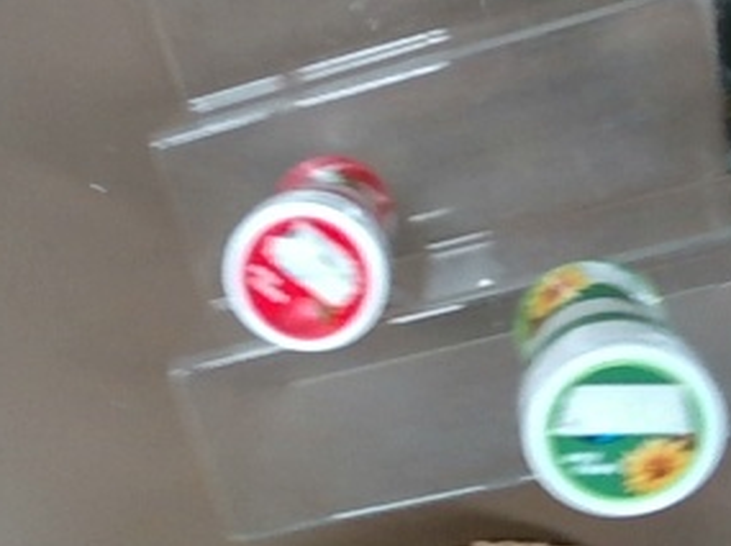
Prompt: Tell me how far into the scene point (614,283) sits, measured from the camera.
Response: About 33.5 centimeters

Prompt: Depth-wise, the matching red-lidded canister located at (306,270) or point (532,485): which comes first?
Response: The matching red-lidded canister located at (306,270)

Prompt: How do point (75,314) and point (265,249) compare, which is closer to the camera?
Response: Point (265,249)

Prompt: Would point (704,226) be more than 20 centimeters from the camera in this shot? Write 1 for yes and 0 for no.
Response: 1

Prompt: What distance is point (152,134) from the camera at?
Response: About 50.7 centimeters

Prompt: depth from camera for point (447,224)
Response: About 50.6 centimeters

